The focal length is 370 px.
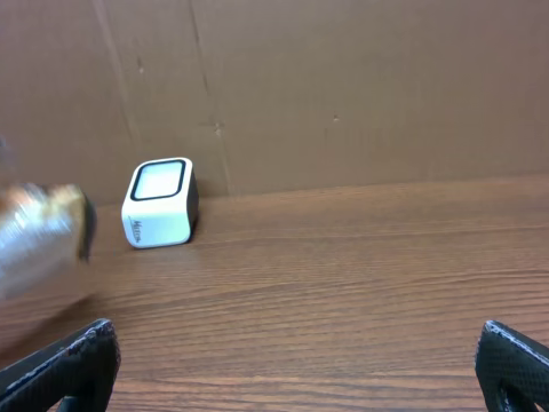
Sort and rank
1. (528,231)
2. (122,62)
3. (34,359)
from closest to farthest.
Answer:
(34,359) < (528,231) < (122,62)

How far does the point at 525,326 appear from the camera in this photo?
309mm

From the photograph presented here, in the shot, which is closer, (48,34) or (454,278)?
(454,278)

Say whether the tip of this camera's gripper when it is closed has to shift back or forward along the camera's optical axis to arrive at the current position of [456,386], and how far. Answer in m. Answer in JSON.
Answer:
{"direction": "forward", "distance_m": 0.175}

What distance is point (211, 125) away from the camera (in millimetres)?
612

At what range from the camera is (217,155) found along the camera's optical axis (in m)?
0.634

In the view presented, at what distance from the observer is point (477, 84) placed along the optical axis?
532 millimetres

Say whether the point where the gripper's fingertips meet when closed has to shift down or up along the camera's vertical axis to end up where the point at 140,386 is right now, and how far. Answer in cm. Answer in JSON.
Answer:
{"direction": "down", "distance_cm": 11.6}

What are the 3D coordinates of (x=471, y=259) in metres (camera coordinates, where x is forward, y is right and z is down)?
(0.402, 0.221, 0.060)

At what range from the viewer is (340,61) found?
21.32 inches

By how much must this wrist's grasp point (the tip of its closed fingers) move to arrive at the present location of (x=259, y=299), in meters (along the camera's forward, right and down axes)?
(0.299, -0.021, 0.064)

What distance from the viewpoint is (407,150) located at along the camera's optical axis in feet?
1.938

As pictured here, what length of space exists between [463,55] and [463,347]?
0.417 metres

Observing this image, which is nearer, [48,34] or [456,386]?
[456,386]

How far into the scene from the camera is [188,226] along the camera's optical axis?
513 millimetres

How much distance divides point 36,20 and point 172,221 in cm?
37.5

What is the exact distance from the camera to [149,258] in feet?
1.650

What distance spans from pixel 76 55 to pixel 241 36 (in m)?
0.263

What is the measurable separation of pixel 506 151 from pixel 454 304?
1.159ft

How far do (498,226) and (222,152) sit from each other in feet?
1.402

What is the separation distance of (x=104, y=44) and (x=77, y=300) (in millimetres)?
380

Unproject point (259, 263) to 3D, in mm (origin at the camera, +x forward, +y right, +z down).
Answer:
(454, -18, 70)

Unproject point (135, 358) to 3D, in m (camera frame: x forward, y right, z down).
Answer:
(0.344, -0.126, 0.139)

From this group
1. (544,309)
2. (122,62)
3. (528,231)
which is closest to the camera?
(544,309)

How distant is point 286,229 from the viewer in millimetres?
523

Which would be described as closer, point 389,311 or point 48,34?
point 389,311

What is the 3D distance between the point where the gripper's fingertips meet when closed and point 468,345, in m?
0.271
